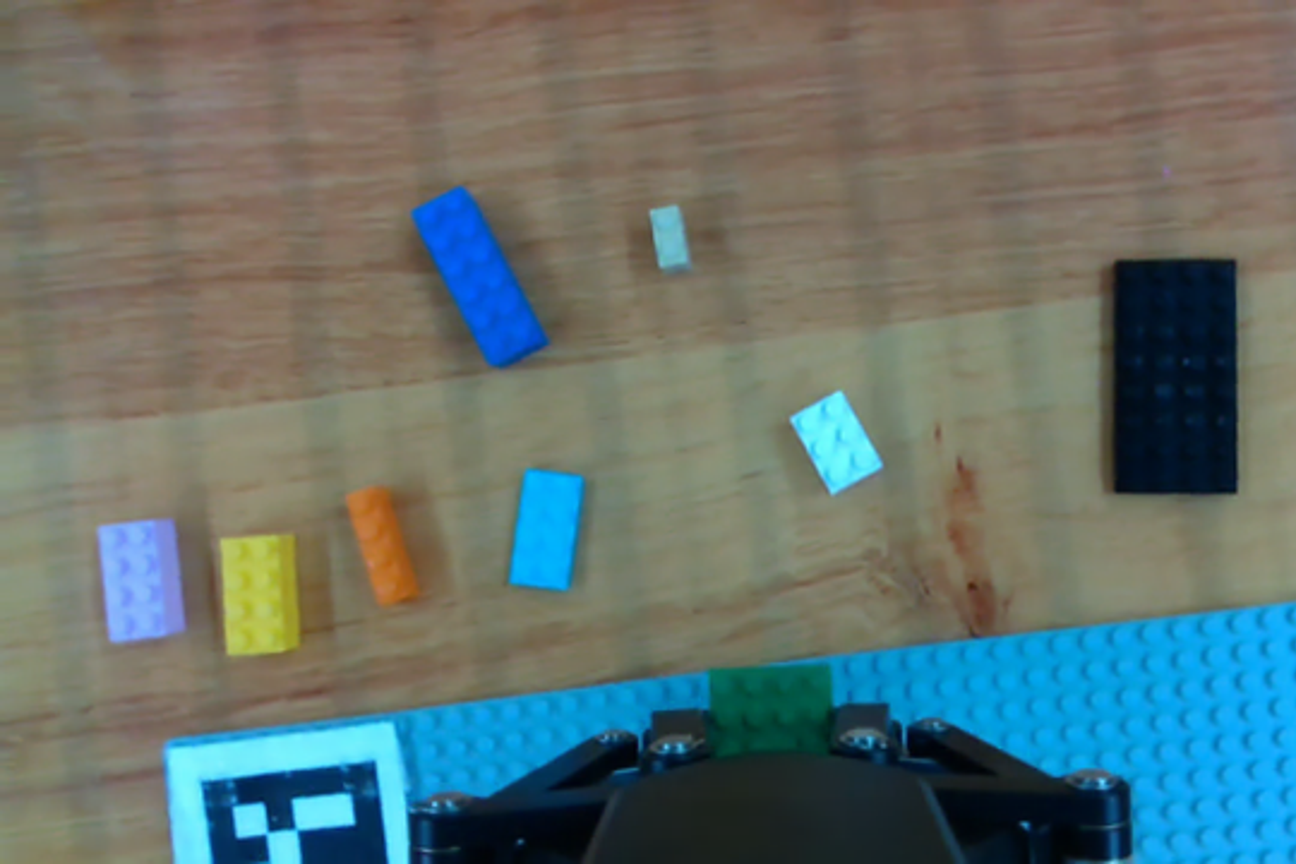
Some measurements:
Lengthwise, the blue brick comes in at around 2 inches.
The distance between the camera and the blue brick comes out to 11 inches.
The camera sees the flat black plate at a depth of 11 inches.
